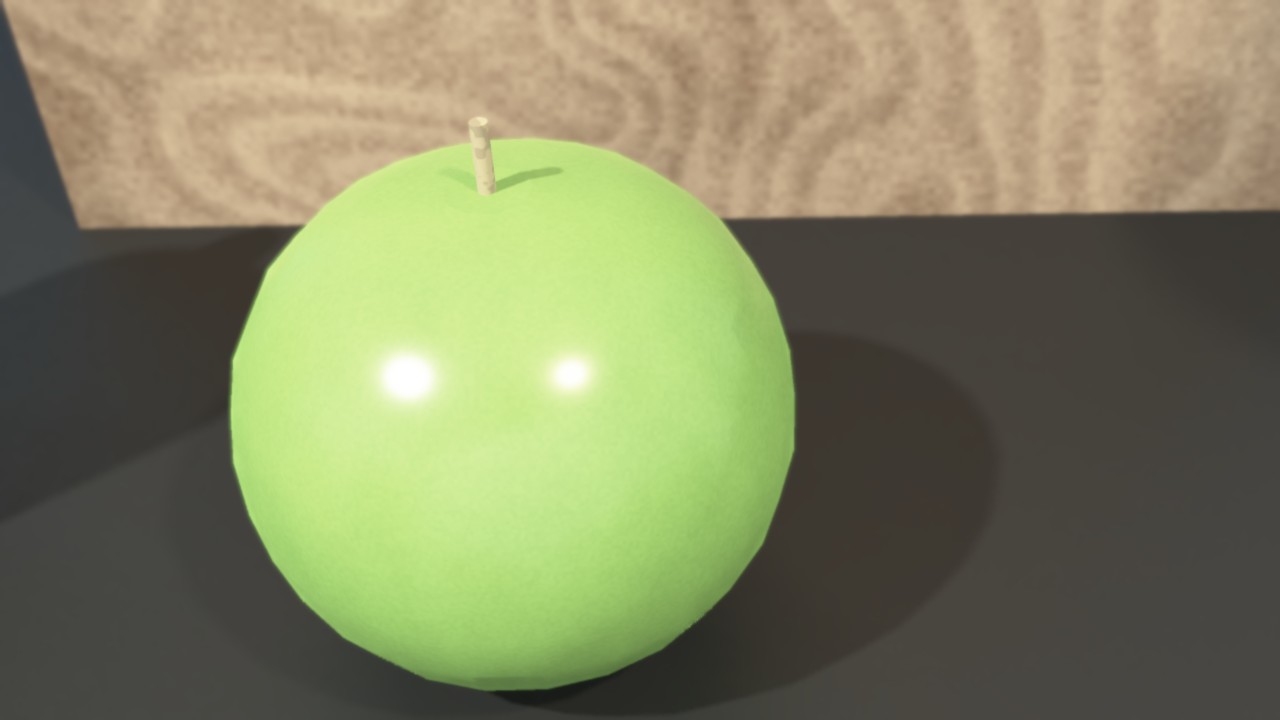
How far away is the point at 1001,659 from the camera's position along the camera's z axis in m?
0.223

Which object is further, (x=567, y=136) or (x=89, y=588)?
(x=567, y=136)

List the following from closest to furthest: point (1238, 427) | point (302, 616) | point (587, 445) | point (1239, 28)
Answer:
point (587, 445) → point (302, 616) → point (1238, 427) → point (1239, 28)

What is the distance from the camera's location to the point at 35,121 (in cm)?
37.7

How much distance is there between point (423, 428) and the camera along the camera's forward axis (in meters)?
0.177

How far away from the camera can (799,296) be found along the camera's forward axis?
30.0 centimetres

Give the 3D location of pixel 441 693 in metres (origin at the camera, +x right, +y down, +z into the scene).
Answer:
(-0.030, 0.051, 0.224)

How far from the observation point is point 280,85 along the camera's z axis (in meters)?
0.310

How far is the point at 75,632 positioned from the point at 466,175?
0.343ft

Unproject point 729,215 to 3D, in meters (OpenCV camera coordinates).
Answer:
(0.020, -0.032, 0.324)

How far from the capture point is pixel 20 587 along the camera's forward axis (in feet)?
0.808

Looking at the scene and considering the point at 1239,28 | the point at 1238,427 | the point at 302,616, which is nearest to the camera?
the point at 302,616

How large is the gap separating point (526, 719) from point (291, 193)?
0.153 m

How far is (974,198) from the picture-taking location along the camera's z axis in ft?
1.042

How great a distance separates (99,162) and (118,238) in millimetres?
18

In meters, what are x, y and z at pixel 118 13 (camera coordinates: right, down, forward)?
(-0.107, -0.071, 0.302)

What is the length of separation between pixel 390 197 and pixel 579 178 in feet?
0.083

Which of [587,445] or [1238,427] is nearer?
[587,445]

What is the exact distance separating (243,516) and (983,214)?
168 millimetres

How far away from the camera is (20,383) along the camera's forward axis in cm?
29.1

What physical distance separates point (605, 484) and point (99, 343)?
16.1 cm

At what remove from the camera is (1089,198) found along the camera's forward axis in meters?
0.316

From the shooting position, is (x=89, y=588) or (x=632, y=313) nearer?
(x=632, y=313)
